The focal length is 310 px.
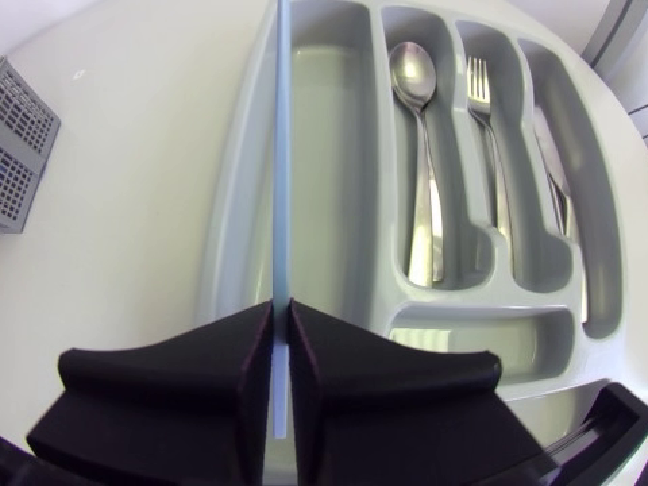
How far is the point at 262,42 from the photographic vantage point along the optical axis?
6.98 inches

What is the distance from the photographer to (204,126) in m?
0.224

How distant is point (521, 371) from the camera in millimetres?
157

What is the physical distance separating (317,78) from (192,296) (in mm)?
200

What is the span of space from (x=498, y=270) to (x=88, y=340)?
271 millimetres

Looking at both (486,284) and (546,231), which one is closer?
(486,284)

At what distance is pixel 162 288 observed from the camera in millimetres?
184

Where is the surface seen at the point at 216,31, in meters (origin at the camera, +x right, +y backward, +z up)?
(-0.113, -0.267, 0.236)

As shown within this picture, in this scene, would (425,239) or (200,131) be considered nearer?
(425,239)

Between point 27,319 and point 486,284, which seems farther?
point 27,319

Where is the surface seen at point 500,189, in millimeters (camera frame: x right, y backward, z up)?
(133, -201, 37)

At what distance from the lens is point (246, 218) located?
0.173 meters

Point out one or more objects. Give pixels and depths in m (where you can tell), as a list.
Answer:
- thin blue stick [278,189]
- drawer tray [336,161]: 0.211 m
- fork [479,97]: 0.220 m
- spoon [412,78]: 0.213 m
- knife [554,176]

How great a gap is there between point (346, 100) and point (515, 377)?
0.237 m

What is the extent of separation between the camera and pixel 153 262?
190 mm

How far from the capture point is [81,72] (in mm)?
263

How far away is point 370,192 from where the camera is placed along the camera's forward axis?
17.0cm

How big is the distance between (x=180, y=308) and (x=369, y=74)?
0.204 m
